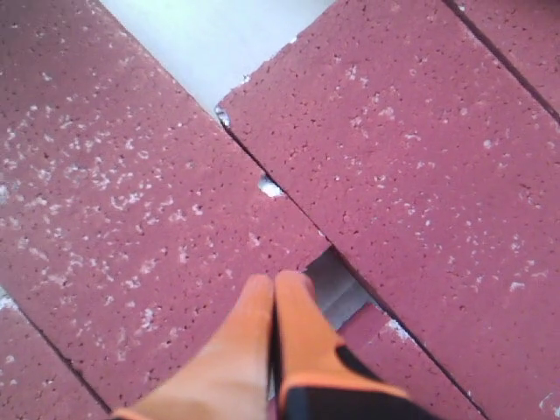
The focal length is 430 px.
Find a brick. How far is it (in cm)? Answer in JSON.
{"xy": [388, 122], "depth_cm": 20.2}
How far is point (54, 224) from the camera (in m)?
0.194
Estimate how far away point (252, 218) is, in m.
0.196
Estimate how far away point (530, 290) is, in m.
0.197
